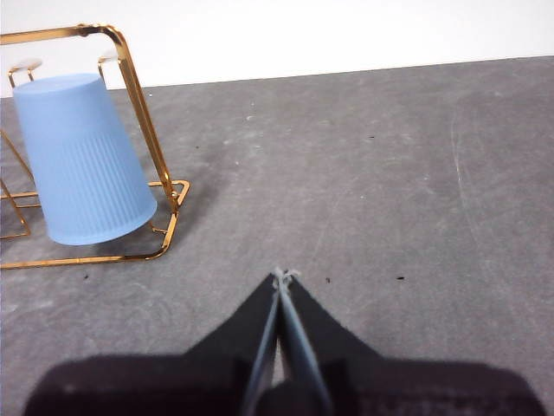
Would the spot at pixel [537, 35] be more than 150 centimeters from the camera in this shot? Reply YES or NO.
NO
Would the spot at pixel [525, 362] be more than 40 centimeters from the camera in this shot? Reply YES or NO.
NO
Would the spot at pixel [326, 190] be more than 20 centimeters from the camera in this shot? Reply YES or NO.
YES
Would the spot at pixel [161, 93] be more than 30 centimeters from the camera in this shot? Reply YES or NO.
YES
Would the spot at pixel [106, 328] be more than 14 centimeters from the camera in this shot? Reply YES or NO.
YES
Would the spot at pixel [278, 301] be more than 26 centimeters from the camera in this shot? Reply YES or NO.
NO
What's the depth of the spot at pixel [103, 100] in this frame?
approximately 26.9 centimeters
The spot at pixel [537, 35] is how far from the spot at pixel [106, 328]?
approximately 77.2 centimeters
